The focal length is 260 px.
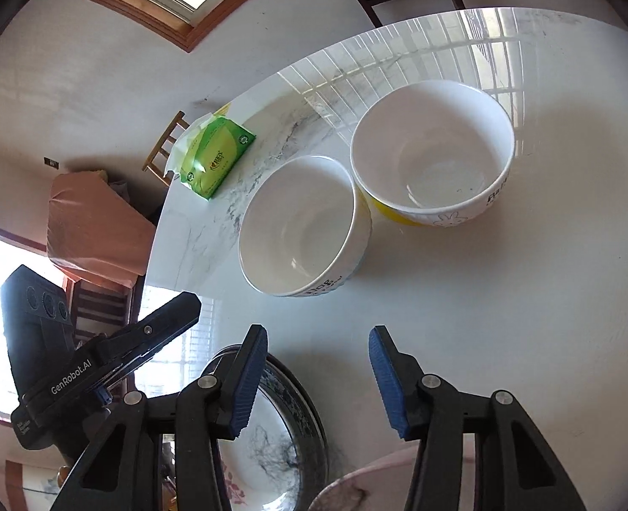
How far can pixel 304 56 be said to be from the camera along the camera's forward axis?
819mm

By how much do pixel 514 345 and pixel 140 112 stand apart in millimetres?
1703

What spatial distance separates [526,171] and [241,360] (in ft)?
0.76

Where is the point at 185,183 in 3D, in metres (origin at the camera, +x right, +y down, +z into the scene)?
(-0.209, -0.119, 0.377)

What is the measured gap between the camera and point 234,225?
343mm

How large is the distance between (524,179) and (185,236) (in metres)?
0.49

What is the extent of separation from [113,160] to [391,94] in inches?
84.23

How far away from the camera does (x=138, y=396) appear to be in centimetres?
6.2

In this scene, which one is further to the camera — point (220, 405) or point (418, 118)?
point (418, 118)

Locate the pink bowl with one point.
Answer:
(371,484)

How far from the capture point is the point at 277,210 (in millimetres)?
233

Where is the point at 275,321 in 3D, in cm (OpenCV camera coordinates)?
(-3.9, 6.5, 25.4)

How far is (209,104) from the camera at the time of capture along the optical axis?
1086 millimetres

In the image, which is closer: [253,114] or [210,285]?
[210,285]

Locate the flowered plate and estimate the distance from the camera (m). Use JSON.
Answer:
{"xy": [275, 463], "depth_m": 0.191}

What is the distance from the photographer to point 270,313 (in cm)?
26.0

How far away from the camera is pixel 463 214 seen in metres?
0.14

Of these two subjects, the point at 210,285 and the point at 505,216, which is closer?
the point at 505,216

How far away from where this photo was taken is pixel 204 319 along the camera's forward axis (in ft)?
1.08
